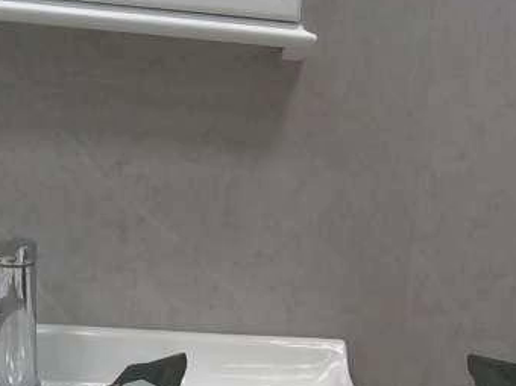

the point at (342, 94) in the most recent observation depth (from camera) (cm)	77.5
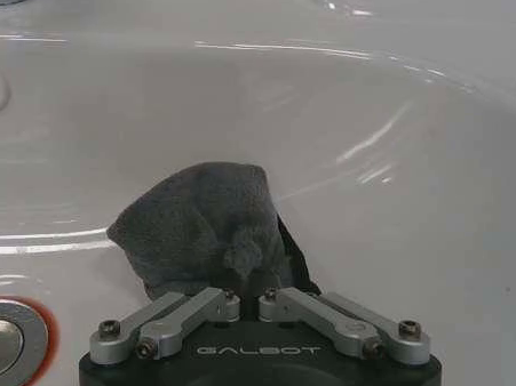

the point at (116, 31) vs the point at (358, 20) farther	point at (358, 20)
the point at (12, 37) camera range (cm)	21.7
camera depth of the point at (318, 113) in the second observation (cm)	25.6
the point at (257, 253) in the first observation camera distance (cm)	78.7
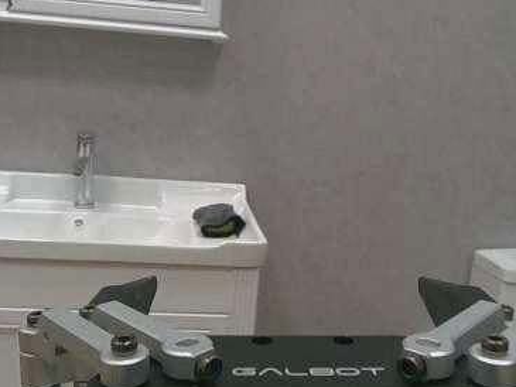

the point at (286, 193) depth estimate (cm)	151.1
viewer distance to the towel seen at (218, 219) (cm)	121.4
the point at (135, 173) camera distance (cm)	144.8
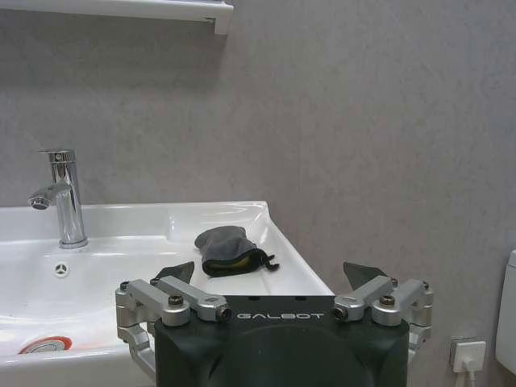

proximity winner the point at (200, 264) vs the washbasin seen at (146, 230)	point at (200, 264)
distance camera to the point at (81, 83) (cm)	64.5
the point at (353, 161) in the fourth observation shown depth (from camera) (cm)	76.5
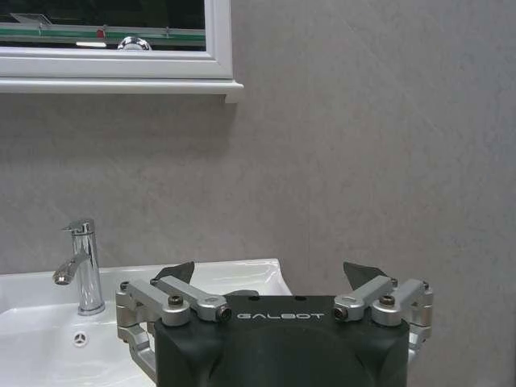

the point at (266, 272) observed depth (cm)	72.1
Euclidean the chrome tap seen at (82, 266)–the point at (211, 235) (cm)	27.0
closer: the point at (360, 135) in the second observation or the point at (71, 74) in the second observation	point at (71, 74) in the second observation
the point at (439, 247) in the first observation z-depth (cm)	79.4
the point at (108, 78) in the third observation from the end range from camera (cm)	139.3
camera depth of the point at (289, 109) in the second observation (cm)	25.3
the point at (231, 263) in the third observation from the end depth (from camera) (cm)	103.5
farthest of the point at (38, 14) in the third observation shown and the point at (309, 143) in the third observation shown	point at (309, 143) in the third observation shown
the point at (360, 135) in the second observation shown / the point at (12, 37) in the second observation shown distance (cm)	19.6
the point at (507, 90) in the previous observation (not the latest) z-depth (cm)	79.6
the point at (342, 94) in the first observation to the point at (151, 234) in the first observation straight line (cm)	30.7
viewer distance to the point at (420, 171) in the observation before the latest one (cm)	79.5
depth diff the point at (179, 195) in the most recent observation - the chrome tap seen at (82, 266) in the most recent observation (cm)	9.9
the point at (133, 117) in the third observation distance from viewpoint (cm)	142.0
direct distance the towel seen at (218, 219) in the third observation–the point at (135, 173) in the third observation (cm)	34.9
